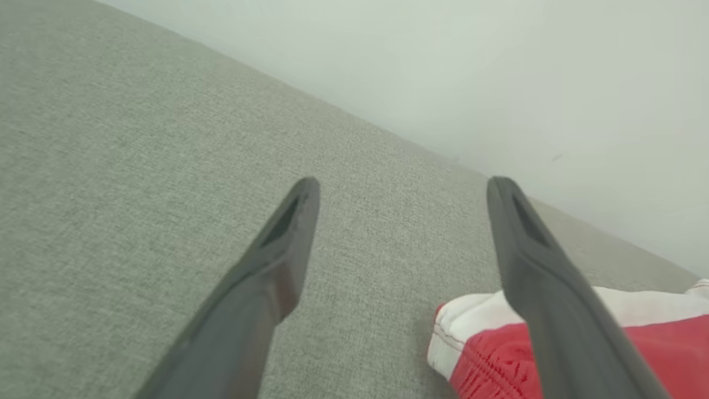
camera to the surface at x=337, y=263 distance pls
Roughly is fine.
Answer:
about 22 centimeters
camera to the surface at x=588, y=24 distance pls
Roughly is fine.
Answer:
about 46 centimeters
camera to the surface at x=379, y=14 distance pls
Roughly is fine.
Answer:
about 49 centimeters
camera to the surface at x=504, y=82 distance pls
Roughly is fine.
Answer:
about 51 centimeters
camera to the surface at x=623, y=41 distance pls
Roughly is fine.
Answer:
about 46 centimeters
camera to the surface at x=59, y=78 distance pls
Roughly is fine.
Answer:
about 26 centimeters
